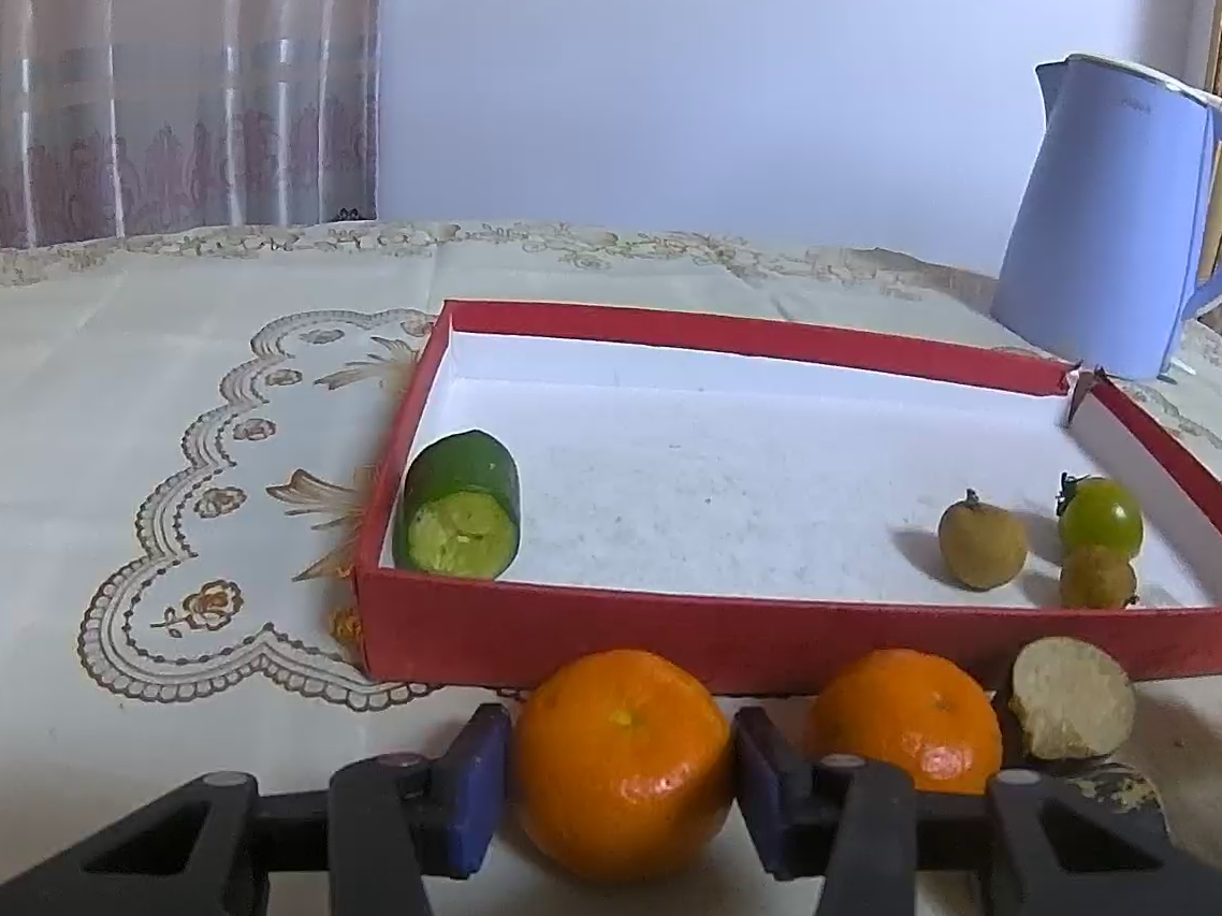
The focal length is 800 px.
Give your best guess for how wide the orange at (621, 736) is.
38 mm.
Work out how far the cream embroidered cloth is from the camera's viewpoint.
241 mm.
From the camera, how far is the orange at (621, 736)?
135 mm.
